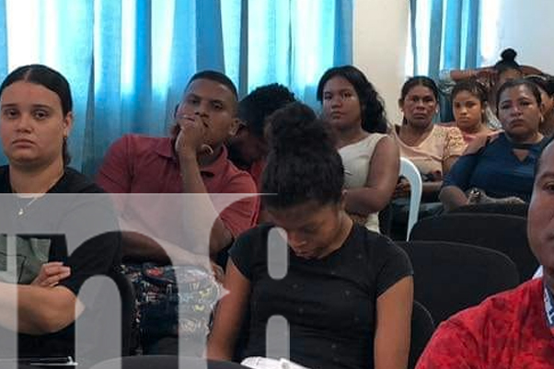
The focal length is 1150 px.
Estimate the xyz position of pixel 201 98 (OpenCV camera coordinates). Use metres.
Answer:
(-0.27, -0.30, 4.08)

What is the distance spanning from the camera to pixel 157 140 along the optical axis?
158 inches

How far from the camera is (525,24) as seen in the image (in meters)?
8.26

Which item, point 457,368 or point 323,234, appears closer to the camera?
point 457,368

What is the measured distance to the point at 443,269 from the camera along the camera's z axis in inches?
115

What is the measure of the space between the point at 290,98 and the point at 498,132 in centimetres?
129

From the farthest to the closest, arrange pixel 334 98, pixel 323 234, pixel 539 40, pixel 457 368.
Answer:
pixel 539 40
pixel 334 98
pixel 323 234
pixel 457 368

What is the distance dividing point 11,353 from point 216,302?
0.62m

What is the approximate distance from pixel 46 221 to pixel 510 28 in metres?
5.95

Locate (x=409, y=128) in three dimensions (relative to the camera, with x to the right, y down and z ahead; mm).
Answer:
(684, -289, 5923)

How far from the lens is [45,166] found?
3.03 metres

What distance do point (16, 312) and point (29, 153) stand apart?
18.0 inches

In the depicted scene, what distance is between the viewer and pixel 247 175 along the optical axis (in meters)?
4.12

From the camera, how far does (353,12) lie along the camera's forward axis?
6.34 metres

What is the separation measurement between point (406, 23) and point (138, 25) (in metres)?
3.11

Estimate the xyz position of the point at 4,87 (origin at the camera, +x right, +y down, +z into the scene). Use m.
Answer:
(-0.74, -0.26, 3.15)

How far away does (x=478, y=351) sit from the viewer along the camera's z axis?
167 cm

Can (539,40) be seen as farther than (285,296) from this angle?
Yes

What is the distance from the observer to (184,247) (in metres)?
3.88

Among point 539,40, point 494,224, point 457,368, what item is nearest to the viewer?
point 457,368

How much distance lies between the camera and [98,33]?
405 centimetres

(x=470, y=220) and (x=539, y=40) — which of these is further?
(x=539, y=40)

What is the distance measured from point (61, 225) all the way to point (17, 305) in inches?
11.0
